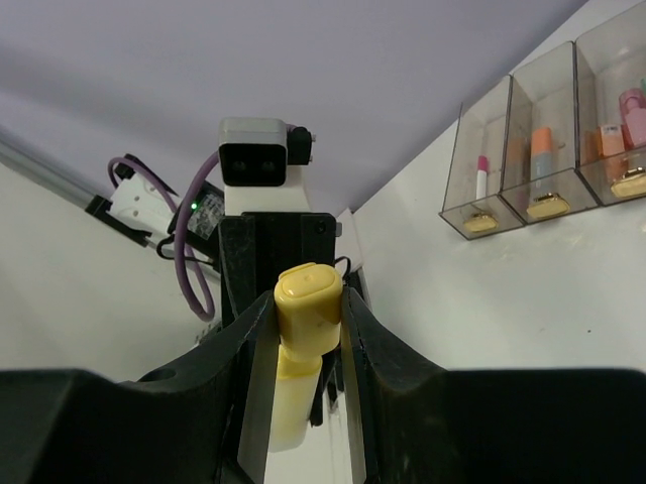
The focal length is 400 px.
### Out of the spot at (x=109, y=288) and the spot at (x=128, y=217), which one is the farther away?
the spot at (x=109, y=288)

### From the camera's point of view, is the spot at (x=272, y=325) or the spot at (x=392, y=166) farther away?
the spot at (x=392, y=166)

### I'd like to know the distance between the spot at (x=392, y=166) and the spot at (x=199, y=231).
20.5 inches

